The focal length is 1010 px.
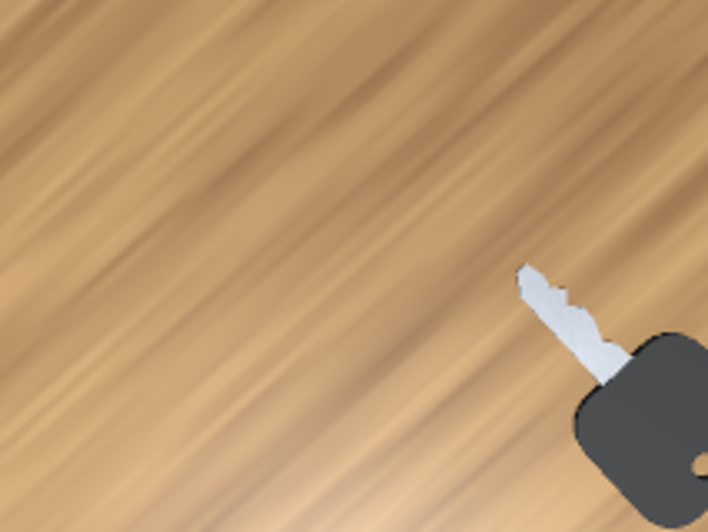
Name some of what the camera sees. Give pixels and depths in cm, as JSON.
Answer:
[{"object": "key", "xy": [656, 413], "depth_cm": 14.7}]

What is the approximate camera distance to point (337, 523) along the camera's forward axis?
15.4 cm

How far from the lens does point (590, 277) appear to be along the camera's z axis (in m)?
0.150

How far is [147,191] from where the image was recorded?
0.153m

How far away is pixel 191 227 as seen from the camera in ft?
0.503
